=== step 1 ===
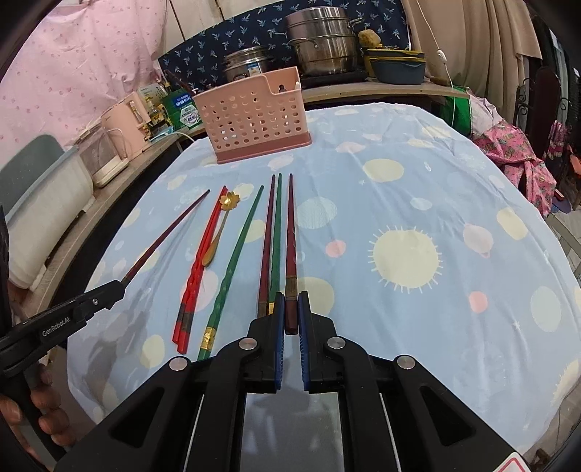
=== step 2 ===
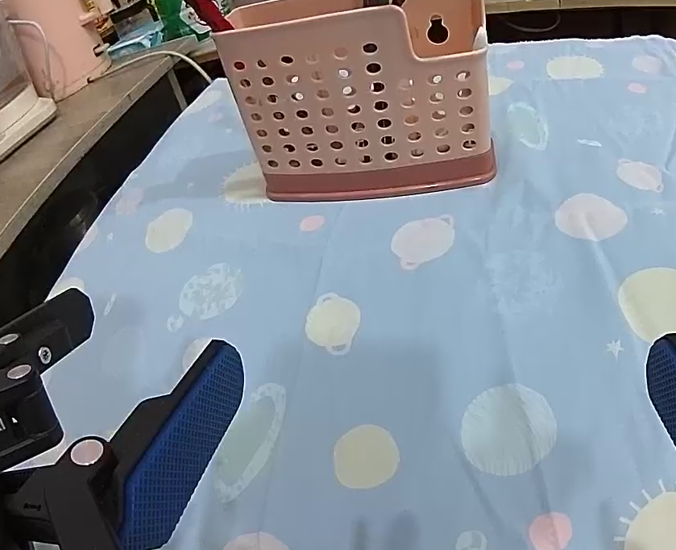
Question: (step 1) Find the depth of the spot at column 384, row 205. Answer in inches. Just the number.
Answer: 8.7

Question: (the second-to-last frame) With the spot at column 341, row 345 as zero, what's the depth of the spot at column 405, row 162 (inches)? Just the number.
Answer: 7.6

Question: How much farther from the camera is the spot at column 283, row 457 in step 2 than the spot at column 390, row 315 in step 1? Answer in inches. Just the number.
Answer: 4.1

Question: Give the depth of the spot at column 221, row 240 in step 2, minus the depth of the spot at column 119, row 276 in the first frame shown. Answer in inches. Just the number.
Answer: 5.2

